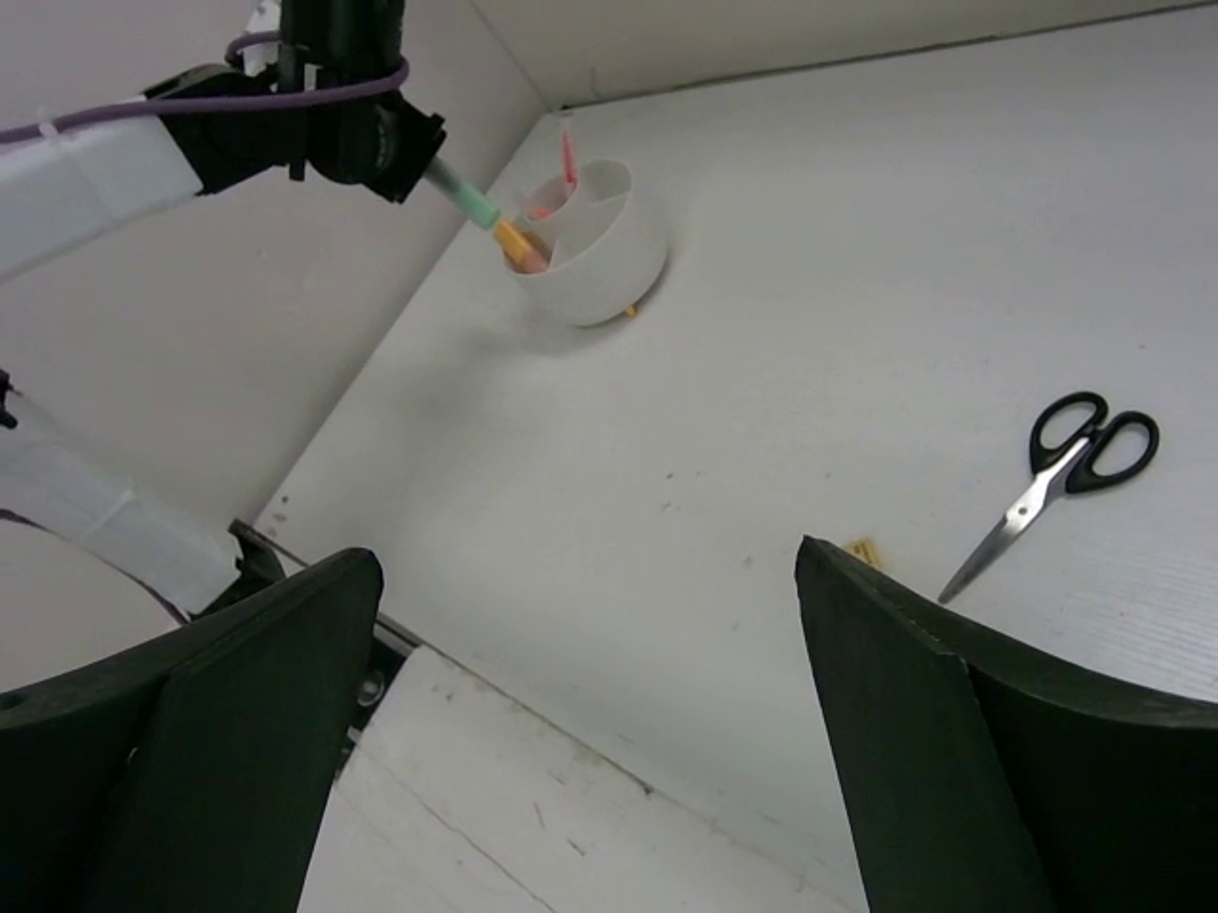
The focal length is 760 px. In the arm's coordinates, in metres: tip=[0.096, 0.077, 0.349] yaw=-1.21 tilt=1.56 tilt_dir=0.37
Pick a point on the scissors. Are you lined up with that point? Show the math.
Scissors: pixel (1062, 470)
Spot straight below the gripper: (941, 858)
Offset right in the image ~ 0.122 m
Offset up in the image ~ 0.190 m
Image right, in the arm's axes = (cos(yaw), sin(yaw)) = (cos(-1.21), sin(-1.21)) = (0.353, -0.936)
Image up, in the arm's axes = (-sin(yaw), cos(yaw)) = (0.936, 0.353)
Move = offset right * image right + offset up * image up = 0.122 * (0.353, -0.936) + 0.190 * (0.936, 0.353) = (0.221, -0.047) m
New position = tip + move = (0.096, 0.077) + (0.221, -0.047) = (0.317, 0.030) m
Distance to move = sqrt(0.221**2 + (-0.047)**2) = 0.226 m
Lined up (within 0.02 m)? 0.226 >= 0.02, so no
